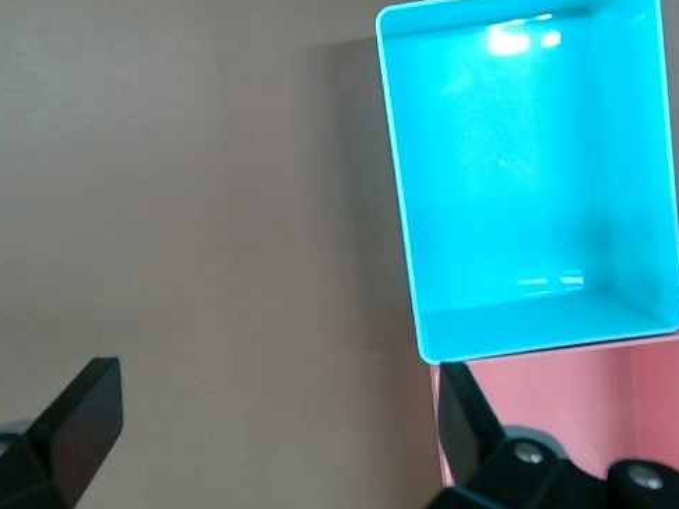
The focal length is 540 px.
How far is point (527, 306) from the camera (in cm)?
56.1
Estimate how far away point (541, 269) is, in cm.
57.6
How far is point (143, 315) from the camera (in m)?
0.591
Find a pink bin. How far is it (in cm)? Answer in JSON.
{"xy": [626, 399], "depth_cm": 57.9}
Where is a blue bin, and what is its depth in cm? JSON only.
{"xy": [527, 91], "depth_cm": 55.9}
